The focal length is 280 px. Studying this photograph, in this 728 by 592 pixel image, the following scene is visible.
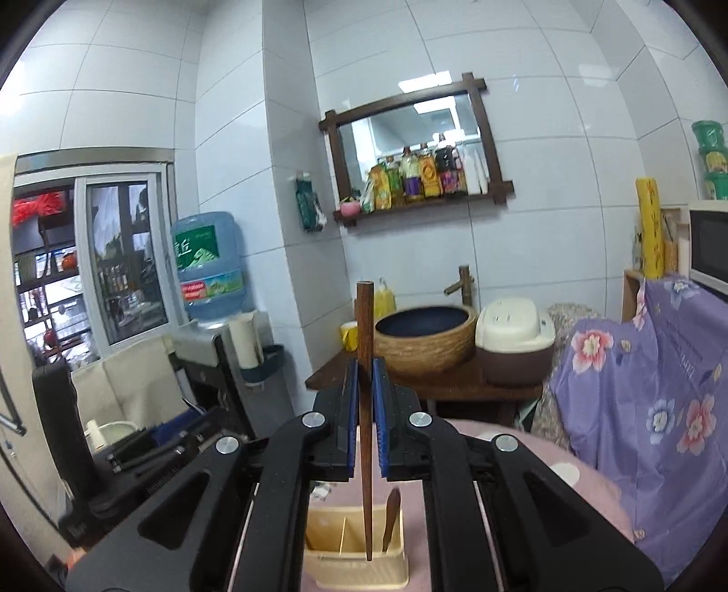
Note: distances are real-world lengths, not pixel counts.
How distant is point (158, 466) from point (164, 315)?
114.8cm

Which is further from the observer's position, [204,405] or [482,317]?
[204,405]

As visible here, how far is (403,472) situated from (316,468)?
2.3 centimetres

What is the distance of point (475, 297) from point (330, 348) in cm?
64.4

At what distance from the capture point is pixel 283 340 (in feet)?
3.451

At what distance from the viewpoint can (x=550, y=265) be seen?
949 millimetres

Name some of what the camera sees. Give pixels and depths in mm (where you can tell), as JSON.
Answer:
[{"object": "microwave", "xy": [710, 246]}, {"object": "upright brown chopstick", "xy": [365, 410], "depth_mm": 119}, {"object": "wooden spoon", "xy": [391, 515], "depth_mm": 241}, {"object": "pink dotted table", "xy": [546, 456]}, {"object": "basket", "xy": [360, 565]}]

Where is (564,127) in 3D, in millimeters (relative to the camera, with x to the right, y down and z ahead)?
(815, -677, 766)

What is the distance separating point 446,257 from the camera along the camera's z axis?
3.686ft

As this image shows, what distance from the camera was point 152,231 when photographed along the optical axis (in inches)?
35.73

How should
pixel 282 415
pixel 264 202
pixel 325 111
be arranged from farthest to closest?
pixel 325 111, pixel 282 415, pixel 264 202

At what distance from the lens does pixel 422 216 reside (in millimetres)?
1124

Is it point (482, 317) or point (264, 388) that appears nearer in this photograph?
point (482, 317)

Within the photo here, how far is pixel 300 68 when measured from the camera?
1.027 meters

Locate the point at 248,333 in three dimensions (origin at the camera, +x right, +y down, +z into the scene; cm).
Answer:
(-37.5, 12.5, 84.0)

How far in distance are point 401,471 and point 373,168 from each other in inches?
46.15

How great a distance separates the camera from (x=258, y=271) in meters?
1.023

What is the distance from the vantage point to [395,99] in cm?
97.7
